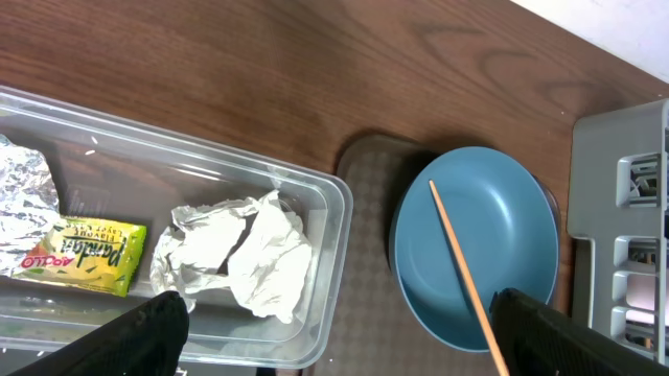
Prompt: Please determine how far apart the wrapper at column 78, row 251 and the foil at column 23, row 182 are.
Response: The Euclidean distance from the wrapper at column 78, row 251 to the foil at column 23, row 182 measures 6.3cm.

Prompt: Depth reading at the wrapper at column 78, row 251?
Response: The wrapper at column 78, row 251 lies at roughly 26.0cm from the camera.

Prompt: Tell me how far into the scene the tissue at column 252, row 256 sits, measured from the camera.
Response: From the lens, the tissue at column 252, row 256 is about 28.3cm away.

